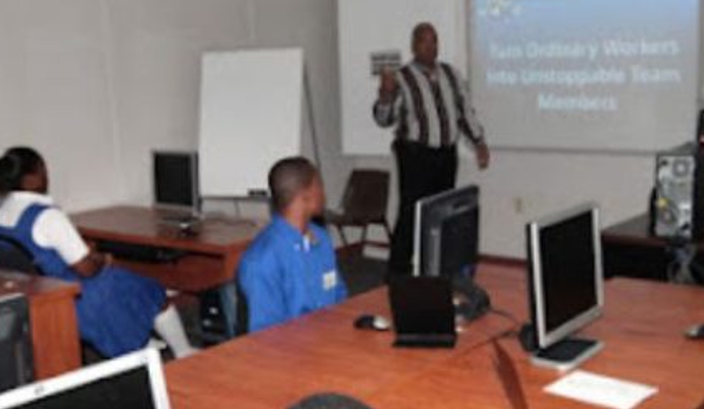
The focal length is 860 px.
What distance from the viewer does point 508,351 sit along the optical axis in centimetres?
264

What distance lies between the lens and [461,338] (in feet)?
9.23

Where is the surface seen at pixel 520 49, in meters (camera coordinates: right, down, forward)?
(1.28, -1.17, 6.68)

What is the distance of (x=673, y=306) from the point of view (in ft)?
10.2

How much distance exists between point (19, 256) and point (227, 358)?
1797 millimetres

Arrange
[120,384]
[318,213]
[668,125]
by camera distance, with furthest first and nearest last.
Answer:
[668,125] > [318,213] > [120,384]

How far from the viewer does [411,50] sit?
6942mm

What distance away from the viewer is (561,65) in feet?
21.4

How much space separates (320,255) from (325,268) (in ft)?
0.19

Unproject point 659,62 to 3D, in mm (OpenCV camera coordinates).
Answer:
(2144, -980, 6108)

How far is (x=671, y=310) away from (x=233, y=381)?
1612mm

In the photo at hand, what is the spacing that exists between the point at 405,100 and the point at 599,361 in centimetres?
406

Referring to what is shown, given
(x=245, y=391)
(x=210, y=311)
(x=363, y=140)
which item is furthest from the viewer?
(x=363, y=140)

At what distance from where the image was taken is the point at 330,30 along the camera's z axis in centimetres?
771

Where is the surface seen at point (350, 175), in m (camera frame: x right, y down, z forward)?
(-0.01, -0.24, 7.36)

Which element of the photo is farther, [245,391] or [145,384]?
[245,391]

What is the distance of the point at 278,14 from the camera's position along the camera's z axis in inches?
286

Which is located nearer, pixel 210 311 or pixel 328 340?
pixel 328 340

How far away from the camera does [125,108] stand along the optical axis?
615 cm

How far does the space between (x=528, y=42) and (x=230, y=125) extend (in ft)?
7.64

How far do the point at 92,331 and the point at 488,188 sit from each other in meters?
3.90

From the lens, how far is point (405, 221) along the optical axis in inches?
246

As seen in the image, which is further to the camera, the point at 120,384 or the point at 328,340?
the point at 328,340
